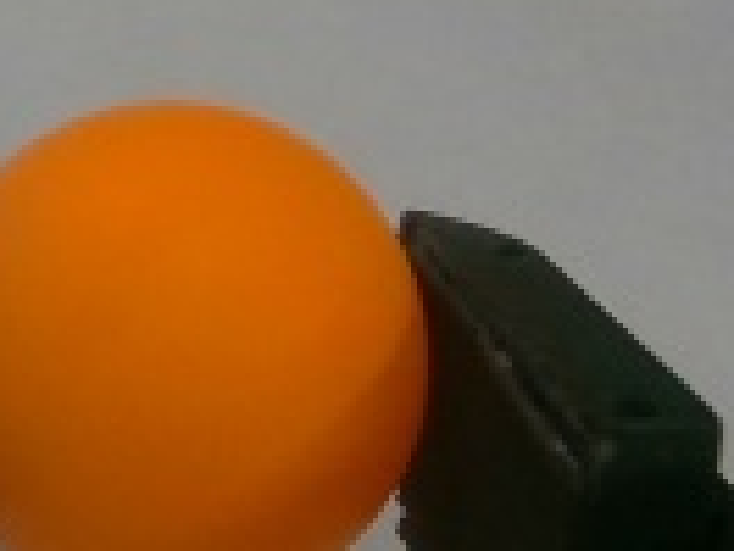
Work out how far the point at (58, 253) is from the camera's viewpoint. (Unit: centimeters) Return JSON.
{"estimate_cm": 7.0}
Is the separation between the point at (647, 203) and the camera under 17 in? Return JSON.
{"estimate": true}
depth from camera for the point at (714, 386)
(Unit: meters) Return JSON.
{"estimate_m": 0.236}
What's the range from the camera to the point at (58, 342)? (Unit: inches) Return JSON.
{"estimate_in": 2.7}
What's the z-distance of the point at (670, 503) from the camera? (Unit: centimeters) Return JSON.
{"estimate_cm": 7.5}
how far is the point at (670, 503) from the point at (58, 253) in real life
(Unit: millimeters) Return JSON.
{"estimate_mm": 38}
